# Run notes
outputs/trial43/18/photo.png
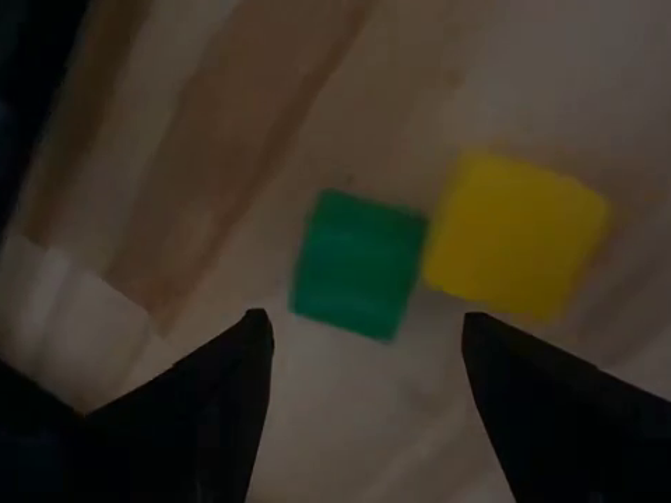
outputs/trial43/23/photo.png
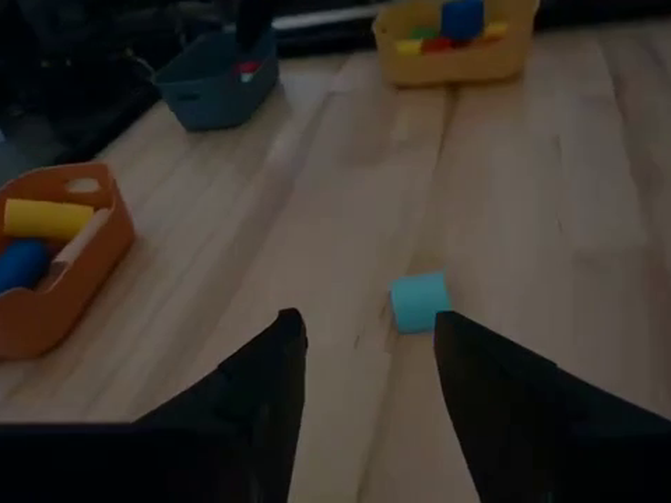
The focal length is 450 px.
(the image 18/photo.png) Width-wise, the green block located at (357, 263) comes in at 2.9 centimetres.
